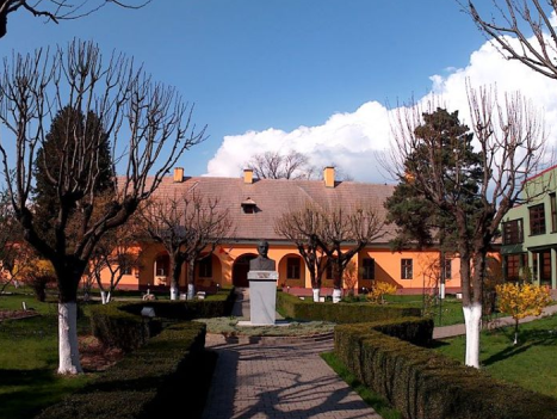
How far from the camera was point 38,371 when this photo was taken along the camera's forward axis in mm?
10390

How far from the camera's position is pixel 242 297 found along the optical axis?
36772 mm

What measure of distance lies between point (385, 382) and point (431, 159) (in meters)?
4.83

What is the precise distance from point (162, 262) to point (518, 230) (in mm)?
25023

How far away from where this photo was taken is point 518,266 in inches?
1505

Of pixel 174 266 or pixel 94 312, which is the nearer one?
pixel 94 312

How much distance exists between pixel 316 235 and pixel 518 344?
50.8ft

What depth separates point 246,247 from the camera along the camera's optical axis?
39486 mm

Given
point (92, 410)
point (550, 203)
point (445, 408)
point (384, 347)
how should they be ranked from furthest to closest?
point (550, 203), point (384, 347), point (445, 408), point (92, 410)

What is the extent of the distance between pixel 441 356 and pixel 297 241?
22288 mm

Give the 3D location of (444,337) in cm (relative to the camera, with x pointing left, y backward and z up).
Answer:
(-494, -1623, -380)

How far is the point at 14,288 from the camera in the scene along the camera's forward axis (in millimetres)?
32002

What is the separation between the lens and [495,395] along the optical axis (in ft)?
18.2

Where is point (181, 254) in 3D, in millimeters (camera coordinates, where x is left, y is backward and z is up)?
(4784, -27646, -2256)

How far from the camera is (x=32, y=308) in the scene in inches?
893

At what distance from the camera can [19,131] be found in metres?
9.74

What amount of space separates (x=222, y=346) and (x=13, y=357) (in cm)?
541

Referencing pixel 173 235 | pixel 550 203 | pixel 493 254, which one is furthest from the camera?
pixel 493 254

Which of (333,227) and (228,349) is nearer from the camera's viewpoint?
(228,349)

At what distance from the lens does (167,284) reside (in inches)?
1527

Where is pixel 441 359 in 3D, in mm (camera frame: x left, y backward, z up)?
(-2364, -7880, -2175)

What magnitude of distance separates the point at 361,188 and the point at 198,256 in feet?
57.7

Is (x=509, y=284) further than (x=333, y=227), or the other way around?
(x=333, y=227)
